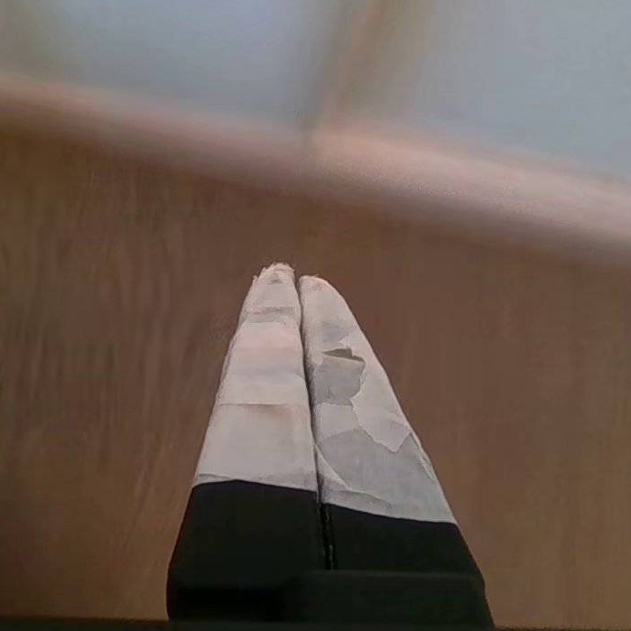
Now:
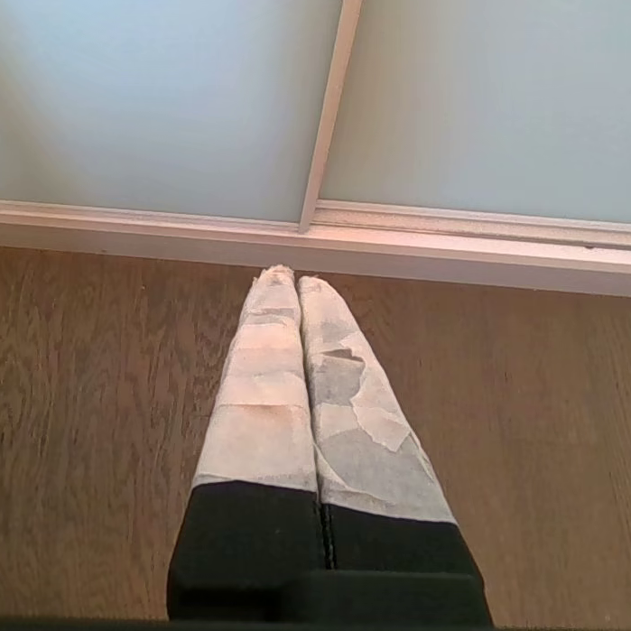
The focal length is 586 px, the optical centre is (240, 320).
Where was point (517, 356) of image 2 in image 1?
[502, 301]
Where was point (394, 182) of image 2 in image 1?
[414, 107]
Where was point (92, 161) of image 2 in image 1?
[92, 36]
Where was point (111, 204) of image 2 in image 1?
[108, 87]
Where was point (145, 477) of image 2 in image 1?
[119, 380]
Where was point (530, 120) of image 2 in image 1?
[573, 60]
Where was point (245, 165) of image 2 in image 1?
[259, 65]
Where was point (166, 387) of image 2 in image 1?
[148, 291]
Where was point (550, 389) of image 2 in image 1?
[527, 338]
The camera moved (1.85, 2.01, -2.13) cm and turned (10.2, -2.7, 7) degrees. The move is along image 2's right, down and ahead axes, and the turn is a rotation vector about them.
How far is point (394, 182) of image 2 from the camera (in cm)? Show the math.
In image 1: (414, 107)
Lens distortion: small
With the camera's turn undone = (414, 107) rotated by (-10.2, 2.7, -7) degrees = (415, 197)
Parallax in x = 415 - 394 = 21 px
Pixels from centre = 415 - 240 = 175 px
Depth = (focal length × move right - pixels from centre × move ahead) / parallax = (586 × 1.85 - 175 × (-2.13)) / 21 = (1084.1 - (-372.75)) / 21 = 1456.85 / 21 = 69.4 cm
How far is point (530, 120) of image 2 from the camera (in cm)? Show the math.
In image 1: (573, 60)
Lens distortion: small
With the camera's turn undone = (573, 60) rotated by (-10.2, 2.7, -7) degrees = (560, 134)
Parallax in x = 560 - 530 = 30 px
Pixels from centre = 560 - 240 = 320 px
Depth = (focal length × move right - pixels from centre × move ahead) / parallax = (586 × 1.85 - 320 × (-2.13)) / 30 = (1084.1 - (-681.6)) / 30 = 1765.7 / 30 = 58.9 cm
